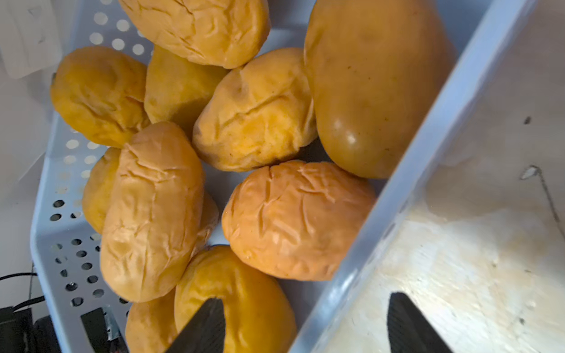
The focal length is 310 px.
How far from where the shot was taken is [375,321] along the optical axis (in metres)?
0.176

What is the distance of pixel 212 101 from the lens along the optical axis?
17.0cm

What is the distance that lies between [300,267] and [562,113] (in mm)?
124

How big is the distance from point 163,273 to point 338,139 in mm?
115

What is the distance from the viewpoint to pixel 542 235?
12.3 cm

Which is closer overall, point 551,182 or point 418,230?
point 551,182

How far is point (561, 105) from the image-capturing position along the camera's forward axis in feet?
0.369

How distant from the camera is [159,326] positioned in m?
0.205

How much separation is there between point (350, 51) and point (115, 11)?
0.189 metres

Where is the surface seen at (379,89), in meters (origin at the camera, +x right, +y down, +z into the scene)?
(0.037, -0.031, 0.110)

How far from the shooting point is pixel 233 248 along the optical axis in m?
0.167

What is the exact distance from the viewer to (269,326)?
0.568ft

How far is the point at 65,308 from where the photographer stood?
0.269 metres

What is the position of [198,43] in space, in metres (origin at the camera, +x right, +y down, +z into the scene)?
(-0.040, -0.060, 0.143)

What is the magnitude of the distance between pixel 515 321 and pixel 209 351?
132 mm

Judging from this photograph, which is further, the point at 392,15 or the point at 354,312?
the point at 354,312

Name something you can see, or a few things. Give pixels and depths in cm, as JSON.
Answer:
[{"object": "potatoes", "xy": [295, 218], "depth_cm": 14.1}, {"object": "basket", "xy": [470, 67], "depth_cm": 6.6}]

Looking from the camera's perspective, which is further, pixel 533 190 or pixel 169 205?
pixel 169 205
